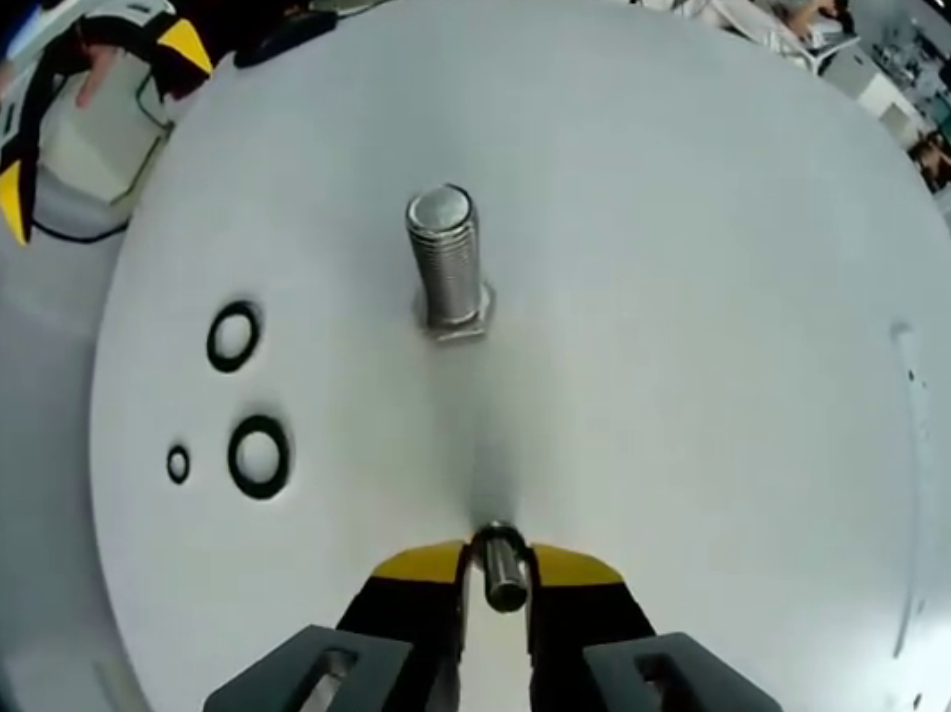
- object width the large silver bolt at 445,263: 1.7 cm.
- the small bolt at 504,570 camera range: 10.4 cm.
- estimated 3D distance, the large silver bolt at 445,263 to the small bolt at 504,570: 9.1 cm.
